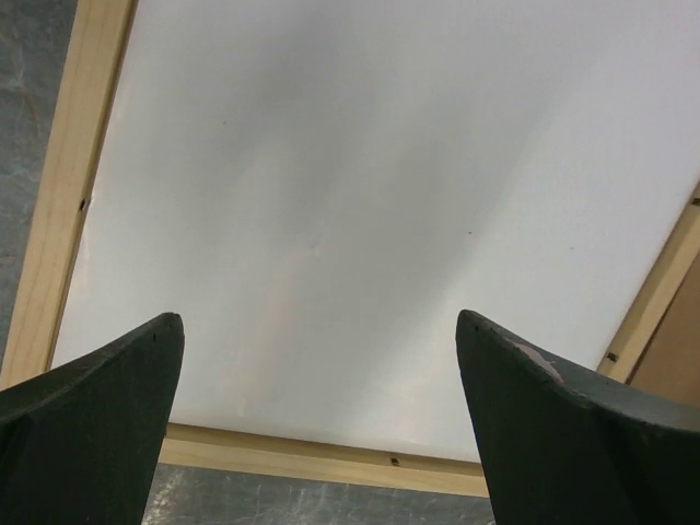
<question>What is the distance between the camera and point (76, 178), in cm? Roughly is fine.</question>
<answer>18 cm.</answer>
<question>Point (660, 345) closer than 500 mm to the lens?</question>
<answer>Yes.</answer>
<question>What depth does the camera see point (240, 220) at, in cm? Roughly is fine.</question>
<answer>21 cm.</answer>
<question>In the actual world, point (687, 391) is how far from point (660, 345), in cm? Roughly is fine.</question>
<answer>6 cm.</answer>
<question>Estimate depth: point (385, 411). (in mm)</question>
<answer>272 mm.</answer>
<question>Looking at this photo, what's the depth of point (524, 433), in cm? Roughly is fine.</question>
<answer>10 cm.</answer>
